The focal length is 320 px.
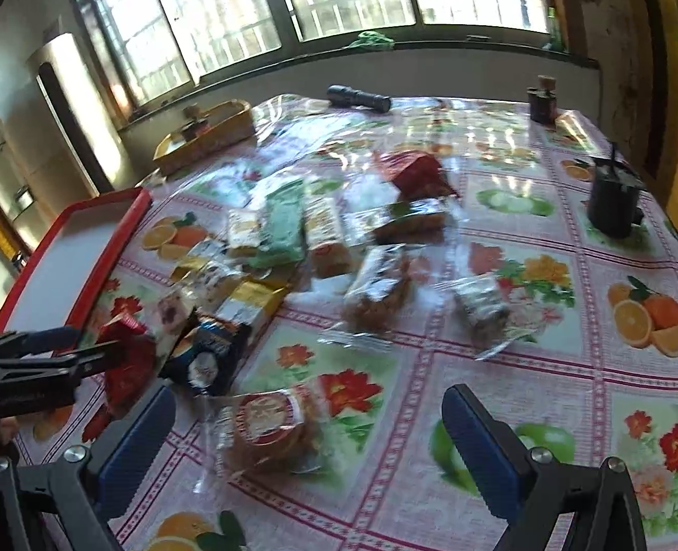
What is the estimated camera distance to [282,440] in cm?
14.0

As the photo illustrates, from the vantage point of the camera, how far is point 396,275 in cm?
22.3

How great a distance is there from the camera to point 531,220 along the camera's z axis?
261 mm

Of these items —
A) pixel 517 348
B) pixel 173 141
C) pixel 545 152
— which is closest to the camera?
pixel 517 348

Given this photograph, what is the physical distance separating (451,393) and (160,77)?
2.350 meters

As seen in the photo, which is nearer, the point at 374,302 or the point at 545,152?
the point at 374,302

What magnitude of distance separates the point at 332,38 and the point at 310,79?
0.245 metres

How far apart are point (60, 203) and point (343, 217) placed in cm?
222.3

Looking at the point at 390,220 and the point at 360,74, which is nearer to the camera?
the point at 390,220

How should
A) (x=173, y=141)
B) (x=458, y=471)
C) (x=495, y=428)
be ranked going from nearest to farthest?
(x=495, y=428), (x=458, y=471), (x=173, y=141)

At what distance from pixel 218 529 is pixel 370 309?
0.166 metres

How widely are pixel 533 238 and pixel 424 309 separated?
5.14 inches

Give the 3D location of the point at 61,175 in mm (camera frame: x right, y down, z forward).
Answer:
(-1826, -729, 1435)

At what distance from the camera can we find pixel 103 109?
139.3cm

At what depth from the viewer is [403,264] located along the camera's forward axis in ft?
0.758

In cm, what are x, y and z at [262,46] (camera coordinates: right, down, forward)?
(-36.8, -124.3, 134.1)

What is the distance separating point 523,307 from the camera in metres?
0.197

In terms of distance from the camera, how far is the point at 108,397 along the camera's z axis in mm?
175

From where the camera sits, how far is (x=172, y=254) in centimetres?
31.8

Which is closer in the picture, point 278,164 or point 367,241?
point 367,241

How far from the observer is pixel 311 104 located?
63.6 cm

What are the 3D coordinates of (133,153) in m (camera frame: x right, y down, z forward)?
(-1.416, -0.899, 1.774)

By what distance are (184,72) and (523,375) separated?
85.13 inches
